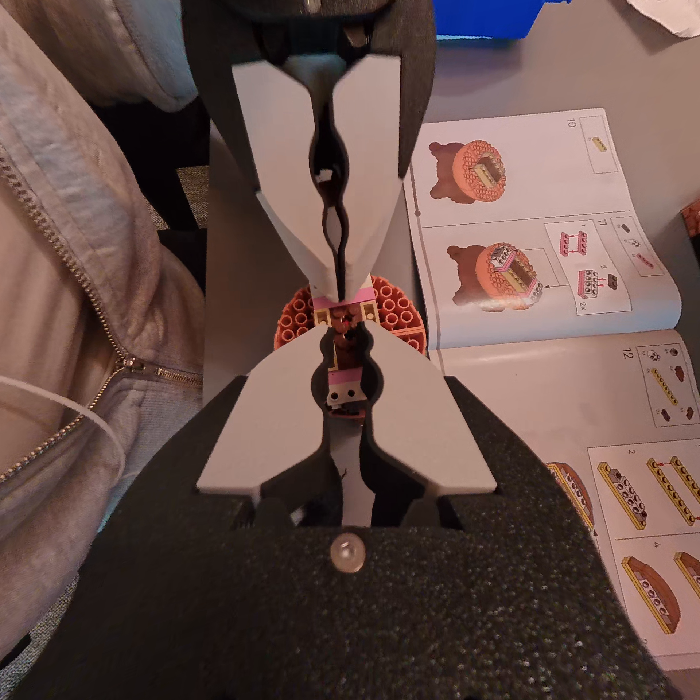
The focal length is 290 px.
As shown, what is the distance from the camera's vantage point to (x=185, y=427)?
7.7cm

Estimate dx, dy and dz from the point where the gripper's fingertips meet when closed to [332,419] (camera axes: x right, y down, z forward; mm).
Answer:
(-11, 58, 58)

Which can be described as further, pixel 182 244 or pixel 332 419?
pixel 182 244

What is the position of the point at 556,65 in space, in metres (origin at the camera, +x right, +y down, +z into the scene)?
(0.183, -0.252, 0.260)

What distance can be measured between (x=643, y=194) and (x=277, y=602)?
34.7cm

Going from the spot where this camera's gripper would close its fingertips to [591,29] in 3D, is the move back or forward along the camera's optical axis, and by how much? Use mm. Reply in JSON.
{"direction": "forward", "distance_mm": 124}

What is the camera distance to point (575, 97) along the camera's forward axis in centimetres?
25.2

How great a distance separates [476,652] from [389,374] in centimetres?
6.4

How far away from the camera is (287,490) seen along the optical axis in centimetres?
6.7

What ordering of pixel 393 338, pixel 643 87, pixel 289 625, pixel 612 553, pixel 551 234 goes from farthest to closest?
pixel 643 87, pixel 551 234, pixel 612 553, pixel 393 338, pixel 289 625

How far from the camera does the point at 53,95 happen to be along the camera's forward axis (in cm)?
13.7

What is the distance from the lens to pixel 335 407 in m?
0.143

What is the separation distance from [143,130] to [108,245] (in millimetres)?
201

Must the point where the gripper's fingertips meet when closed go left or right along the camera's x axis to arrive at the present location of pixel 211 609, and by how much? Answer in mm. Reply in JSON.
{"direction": "left", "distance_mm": 19}

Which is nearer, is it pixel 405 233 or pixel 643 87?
pixel 405 233

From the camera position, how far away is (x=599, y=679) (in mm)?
38

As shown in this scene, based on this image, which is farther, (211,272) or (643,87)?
(643,87)

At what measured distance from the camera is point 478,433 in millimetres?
75

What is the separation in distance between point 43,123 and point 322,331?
150 mm

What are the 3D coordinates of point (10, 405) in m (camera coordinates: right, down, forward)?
(-0.129, 0.021, 0.112)

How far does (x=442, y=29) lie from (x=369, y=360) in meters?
0.329

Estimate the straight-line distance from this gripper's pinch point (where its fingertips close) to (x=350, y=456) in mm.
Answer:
96

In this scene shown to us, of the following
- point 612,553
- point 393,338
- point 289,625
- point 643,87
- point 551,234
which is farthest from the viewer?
point 643,87

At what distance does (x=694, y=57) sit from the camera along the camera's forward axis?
259 millimetres

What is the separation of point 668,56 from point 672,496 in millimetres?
368

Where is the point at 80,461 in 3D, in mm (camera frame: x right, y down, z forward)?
(-136, 56, 148)

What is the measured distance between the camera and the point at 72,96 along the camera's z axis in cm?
15.1
